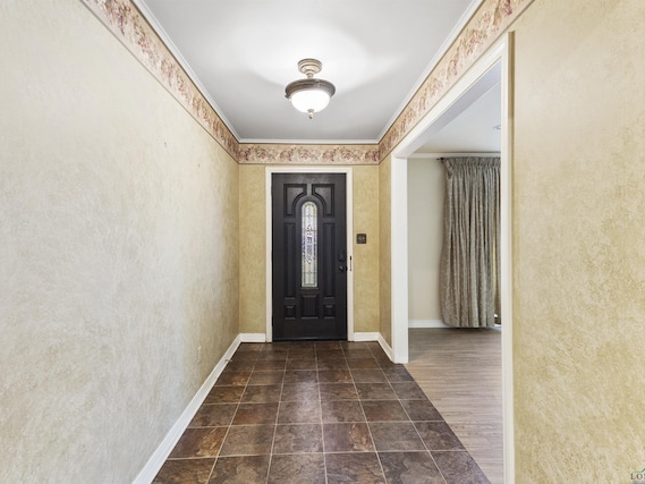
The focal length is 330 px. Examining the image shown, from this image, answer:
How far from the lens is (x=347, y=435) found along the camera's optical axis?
215 cm

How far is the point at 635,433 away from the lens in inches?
34.2

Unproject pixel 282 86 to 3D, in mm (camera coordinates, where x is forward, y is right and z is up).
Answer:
(2507, -307, 1194)

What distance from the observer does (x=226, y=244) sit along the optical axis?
11.2ft

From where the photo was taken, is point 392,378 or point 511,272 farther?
point 392,378

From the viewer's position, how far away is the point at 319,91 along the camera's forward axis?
2.23 m

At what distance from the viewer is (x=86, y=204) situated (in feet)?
4.05

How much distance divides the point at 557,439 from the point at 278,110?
2915mm

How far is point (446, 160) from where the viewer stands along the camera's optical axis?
4.64 metres

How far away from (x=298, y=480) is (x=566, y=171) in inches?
75.3

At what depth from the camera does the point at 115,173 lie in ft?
4.70

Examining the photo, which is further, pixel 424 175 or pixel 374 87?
pixel 424 175

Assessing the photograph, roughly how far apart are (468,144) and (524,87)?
10.5 ft

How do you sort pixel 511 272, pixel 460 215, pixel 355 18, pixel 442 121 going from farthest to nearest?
pixel 460 215, pixel 442 121, pixel 355 18, pixel 511 272

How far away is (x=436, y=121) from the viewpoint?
2.29 meters

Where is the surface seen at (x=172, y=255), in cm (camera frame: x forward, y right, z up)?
(206, -95, -9)

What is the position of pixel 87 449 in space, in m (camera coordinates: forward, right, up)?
(1.25, -0.90, -0.80)

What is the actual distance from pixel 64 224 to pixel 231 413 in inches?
74.1

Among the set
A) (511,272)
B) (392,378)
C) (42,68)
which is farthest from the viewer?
(392,378)

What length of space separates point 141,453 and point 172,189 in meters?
1.47

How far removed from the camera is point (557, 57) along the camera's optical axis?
1115mm

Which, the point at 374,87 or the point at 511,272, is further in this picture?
the point at 374,87

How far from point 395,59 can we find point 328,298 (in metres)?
2.77
